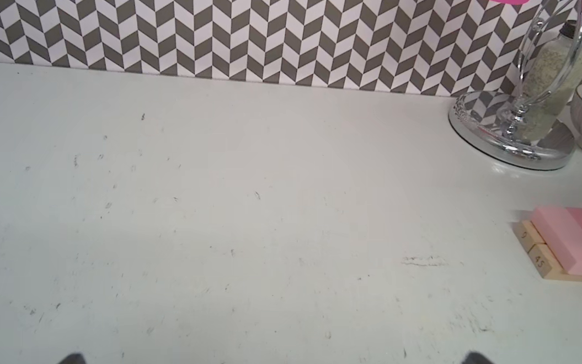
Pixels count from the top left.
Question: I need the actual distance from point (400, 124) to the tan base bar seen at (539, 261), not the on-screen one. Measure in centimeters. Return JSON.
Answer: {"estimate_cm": 22}

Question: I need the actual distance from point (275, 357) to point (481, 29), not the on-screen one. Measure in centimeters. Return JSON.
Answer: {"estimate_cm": 52}

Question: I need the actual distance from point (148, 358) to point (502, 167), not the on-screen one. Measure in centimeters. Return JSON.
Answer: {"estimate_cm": 42}

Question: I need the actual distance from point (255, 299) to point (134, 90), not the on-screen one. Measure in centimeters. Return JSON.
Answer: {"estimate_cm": 31}

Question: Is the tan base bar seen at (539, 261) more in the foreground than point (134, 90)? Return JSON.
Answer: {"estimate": true}

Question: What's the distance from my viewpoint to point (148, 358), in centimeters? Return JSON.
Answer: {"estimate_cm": 23}

